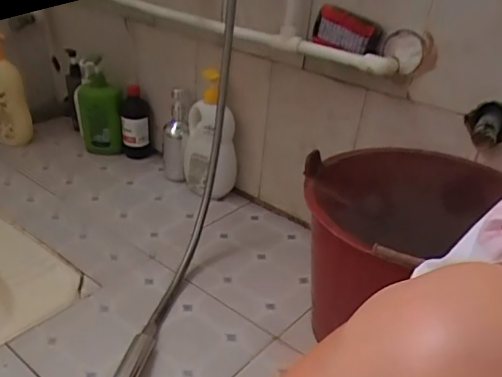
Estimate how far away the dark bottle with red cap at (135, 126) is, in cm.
118.3
